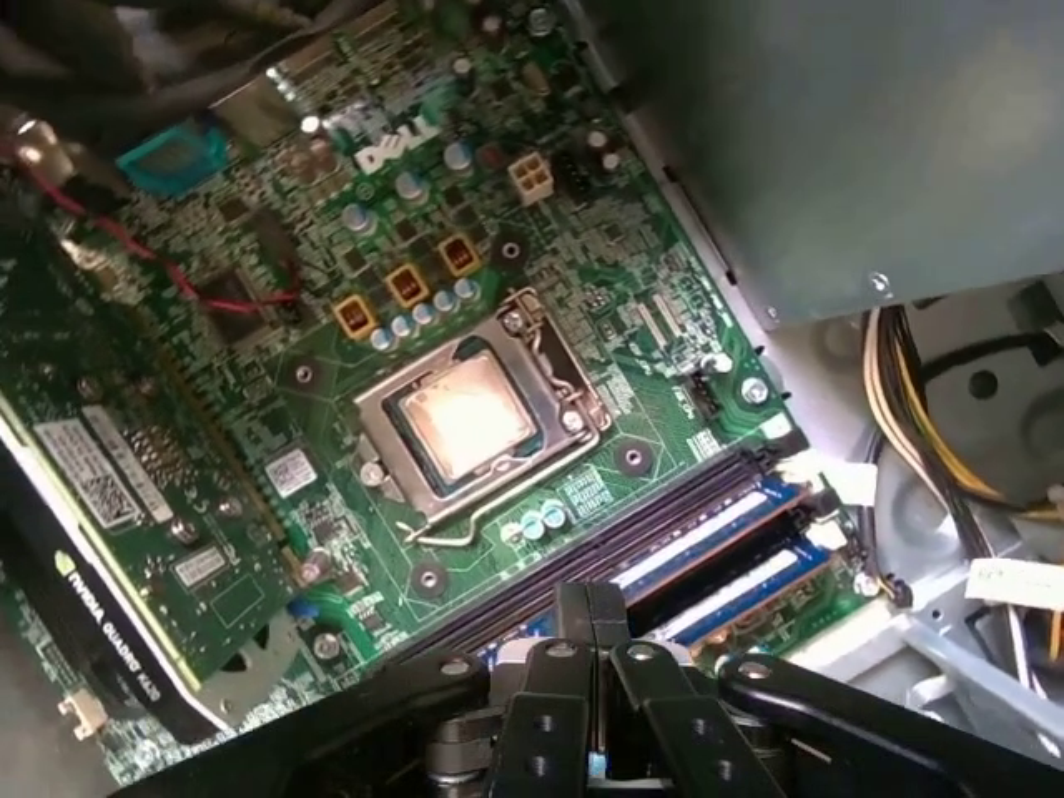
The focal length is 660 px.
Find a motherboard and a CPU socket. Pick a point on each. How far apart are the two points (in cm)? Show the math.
Motherboard: at (404, 333), depth ≈ 19.7 cm
CPU socket: at (496, 408), depth ≈ 20.1 cm
Gap in the image plane ≈ 3.5 cm
Depth gap = 20.1 − 19.7 = 0.4 cm
Total distance = √(gap in the image plane² + depth gap²) = √(3.5² + 0.4²) = 3.5 cm
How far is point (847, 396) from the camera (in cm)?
21.7
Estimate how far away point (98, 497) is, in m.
0.139
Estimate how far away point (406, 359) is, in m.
0.203
